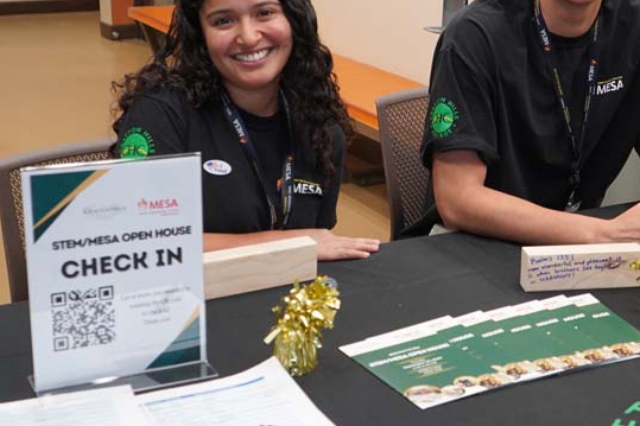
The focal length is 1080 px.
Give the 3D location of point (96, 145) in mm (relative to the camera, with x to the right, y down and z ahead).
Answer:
(-435, -134, 2179)

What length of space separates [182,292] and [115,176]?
0.62ft

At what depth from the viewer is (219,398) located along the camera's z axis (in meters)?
1.42

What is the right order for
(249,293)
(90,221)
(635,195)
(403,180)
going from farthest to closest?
1. (635,195)
2. (403,180)
3. (249,293)
4. (90,221)

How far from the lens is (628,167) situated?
12.3 feet

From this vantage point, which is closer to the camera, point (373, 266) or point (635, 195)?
point (373, 266)

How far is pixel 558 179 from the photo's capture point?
236 cm

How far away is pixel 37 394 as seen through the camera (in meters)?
1.45

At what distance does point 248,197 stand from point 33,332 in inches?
29.5

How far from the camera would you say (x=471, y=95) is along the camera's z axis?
2.20 metres

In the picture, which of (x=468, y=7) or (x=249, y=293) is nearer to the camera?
(x=249, y=293)

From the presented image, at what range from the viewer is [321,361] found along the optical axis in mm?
1543

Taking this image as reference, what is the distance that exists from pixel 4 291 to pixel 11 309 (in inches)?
96.1

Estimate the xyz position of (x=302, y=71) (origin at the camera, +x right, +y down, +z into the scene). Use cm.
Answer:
(-3, -28, 212)

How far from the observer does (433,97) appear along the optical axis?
2.22 meters

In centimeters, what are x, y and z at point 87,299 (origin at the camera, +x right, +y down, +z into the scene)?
(-29, 11, 142)

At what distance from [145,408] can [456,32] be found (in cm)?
118

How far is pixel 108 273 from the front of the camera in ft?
4.62

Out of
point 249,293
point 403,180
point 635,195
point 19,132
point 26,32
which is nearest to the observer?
point 249,293

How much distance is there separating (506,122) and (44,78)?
6.14m

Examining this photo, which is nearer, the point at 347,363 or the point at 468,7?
the point at 347,363

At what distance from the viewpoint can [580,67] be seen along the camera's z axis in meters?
2.27

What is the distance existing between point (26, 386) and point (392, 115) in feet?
4.29
